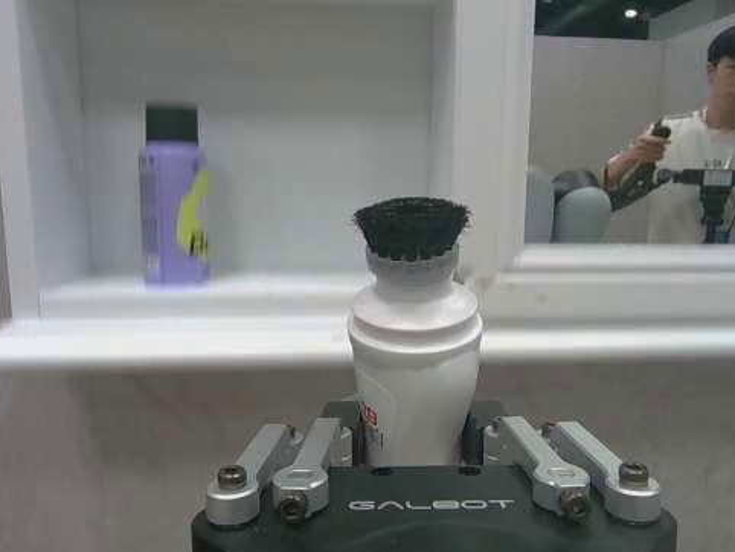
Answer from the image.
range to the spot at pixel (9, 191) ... 14.0 inches.
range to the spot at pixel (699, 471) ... 20.8 inches.
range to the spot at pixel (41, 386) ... 18.2 inches.
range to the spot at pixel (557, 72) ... 17.2 inches.
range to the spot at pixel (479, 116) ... 15.0 inches.
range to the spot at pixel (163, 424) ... 18.7 inches.
